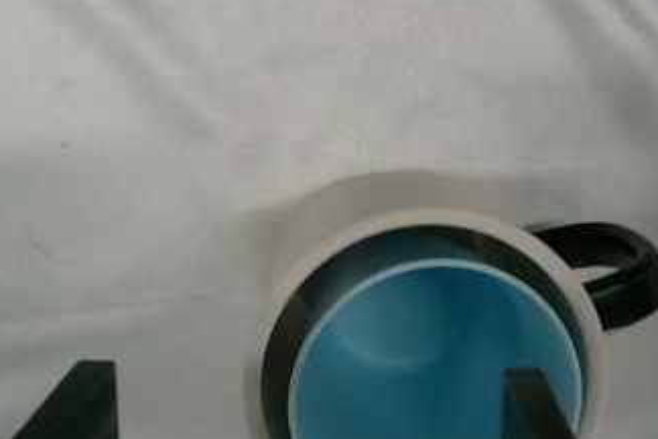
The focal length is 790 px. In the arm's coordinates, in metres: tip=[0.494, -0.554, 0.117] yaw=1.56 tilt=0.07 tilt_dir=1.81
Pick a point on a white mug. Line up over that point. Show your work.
White mug: pixel (271, 379)
Spot straight below the gripper: (309, 354)
Gap right in the picture ≈ -0.010 m
Gap up in the picture ≈ -0.007 m
Picture right, in the arm's axes = (cos(yaw), sin(yaw)) = (cos(1.56), sin(1.56)) = (0.011, 1.000)
Picture up, in the arm's axes = (-sin(yaw), cos(yaw)) = (-1.000, 0.011)
Move = gap right · picture right + gap up · picture up = -0.010 · (0.011, 1.000) + (-0.007) · (-1.000, 0.011) = (0.007, -0.010) m
New position = tip + move = (0.494, -0.554) + (0.007, -0.010) = (0.501, -0.564) m
Length of the move = √(0.007² + (-0.010)²) = 0.012 m
Lined up to begin with (within 0.02 m)? 0.012 < 0.02, so yes
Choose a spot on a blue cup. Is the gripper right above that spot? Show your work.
Blue cup: pixel (435, 403)
Spot straight below the gripper: (309, 354)
Gap right in the picture ≈ 0.040 m
Gap up in the picture ≈ -0.038 m
Picture right, in the arm's axes = (cos(yaw), sin(yaw)) = (cos(1.56), sin(1.56)) = (0.011, 1.000)
Picture up, in the arm's axes = (-sin(yaw), cos(yaw)) = (-1.000, 0.011)
Move = gap right · picture right + gap up · picture up = 0.040 · (0.011, 1.000) + (-0.038) · (-1.000, 0.011) = (0.038, 0.040) m
New position = tip + move = (0.494, -0.554) + (0.038, 0.040) = (0.532, -0.514) m
Length of the move = √(0.038² + 0.040²) = 0.055 m
Lined up (within 0.02 m)? 0.055 ≥ 0.02, so no
